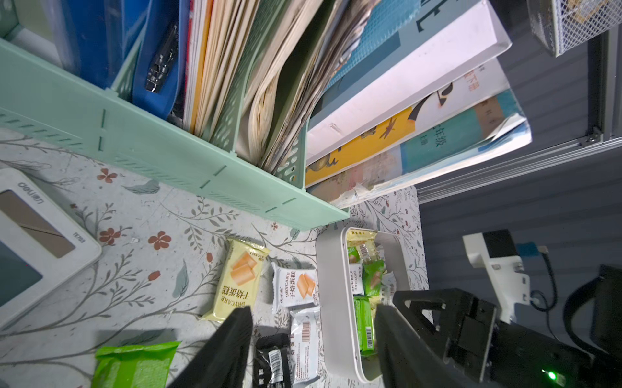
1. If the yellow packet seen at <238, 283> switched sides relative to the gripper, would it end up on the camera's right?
yes
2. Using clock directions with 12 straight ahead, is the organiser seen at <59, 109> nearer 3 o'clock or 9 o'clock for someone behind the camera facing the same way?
9 o'clock
